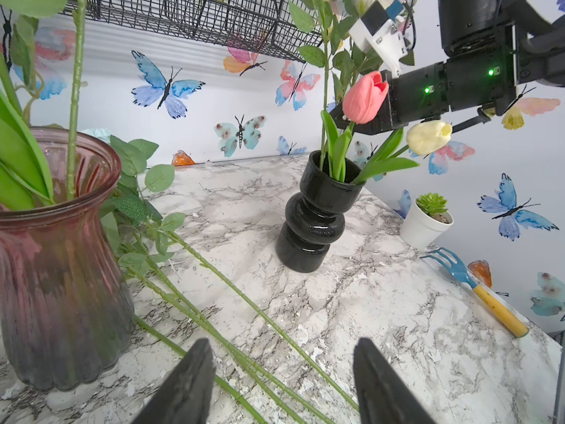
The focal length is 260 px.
how do i move the hand so it points straight at the pink tulip @ (366, 95), left/right and up/down
A rough figure will do. -> I'd say 8 centimetres to the right and 6 centimetres up.
Give me the fingertip distance to the black vase. A rough figure will do. -> About 29 centimetres straight-line.
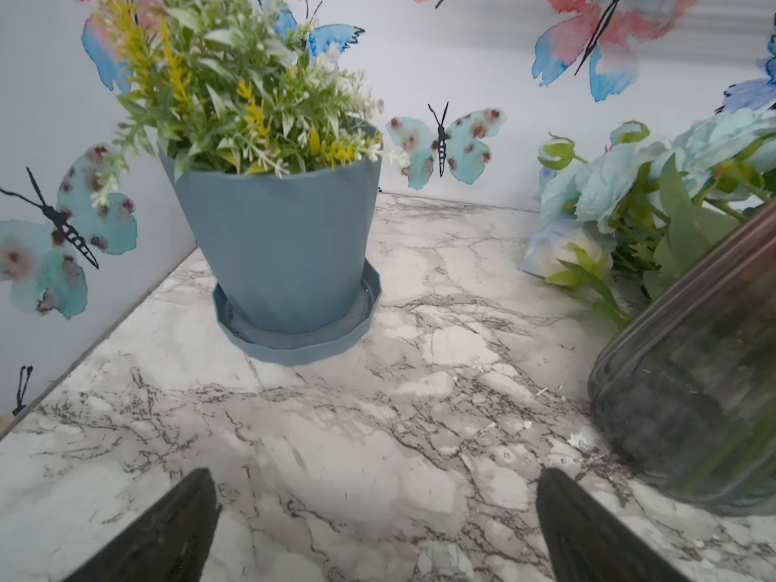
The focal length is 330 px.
how do i move the hand so it points straight at the flower @ (557, 150), left/right and up/down
A rough figure will do. -> I'd say 18 centimetres to the right and 6 centimetres up.
Give me the fingertip distance to the pale blue-tinged rose @ (551, 249). A rough figure will do. -> About 27 centimetres straight-line.
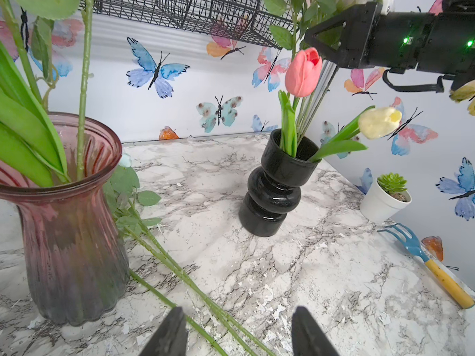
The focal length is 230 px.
Give me the fingertip distance to the black vase. A rough figure will do. -> About 31 centimetres straight-line.
